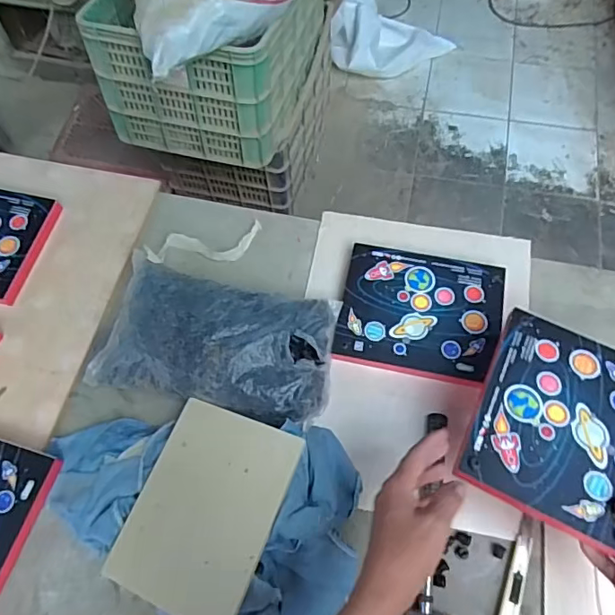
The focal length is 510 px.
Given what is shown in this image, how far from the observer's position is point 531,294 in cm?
68.5

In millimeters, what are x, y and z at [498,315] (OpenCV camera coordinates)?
(246, 10, 652)

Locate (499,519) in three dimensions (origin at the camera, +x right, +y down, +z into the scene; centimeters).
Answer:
(21.9, 24.1, 57.6)

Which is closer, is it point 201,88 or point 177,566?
point 177,566

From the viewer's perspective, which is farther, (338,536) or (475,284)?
(475,284)

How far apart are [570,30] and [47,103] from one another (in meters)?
1.915

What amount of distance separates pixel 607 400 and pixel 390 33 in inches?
63.56

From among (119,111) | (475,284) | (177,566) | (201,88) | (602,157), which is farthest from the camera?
(602,157)

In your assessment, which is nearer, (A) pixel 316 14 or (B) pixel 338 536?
(B) pixel 338 536

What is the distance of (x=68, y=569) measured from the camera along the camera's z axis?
1.888 ft

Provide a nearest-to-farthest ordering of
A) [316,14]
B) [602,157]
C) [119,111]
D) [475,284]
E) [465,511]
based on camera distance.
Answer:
[465,511] < [475,284] < [119,111] < [316,14] < [602,157]

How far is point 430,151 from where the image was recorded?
170.7 cm

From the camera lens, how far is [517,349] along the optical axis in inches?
21.76

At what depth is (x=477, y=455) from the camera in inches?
19.41

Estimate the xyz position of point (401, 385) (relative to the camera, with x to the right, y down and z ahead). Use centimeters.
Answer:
(11.7, 9.8, 63.1)

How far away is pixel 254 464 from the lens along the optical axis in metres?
0.554

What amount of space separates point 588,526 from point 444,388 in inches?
8.13

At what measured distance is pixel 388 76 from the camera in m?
1.831

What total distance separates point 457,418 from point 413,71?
1.583 metres

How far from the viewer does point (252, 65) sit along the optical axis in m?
1.000

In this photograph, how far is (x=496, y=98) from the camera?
1792mm

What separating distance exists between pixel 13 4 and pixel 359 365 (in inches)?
71.77

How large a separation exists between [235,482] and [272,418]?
0.281ft
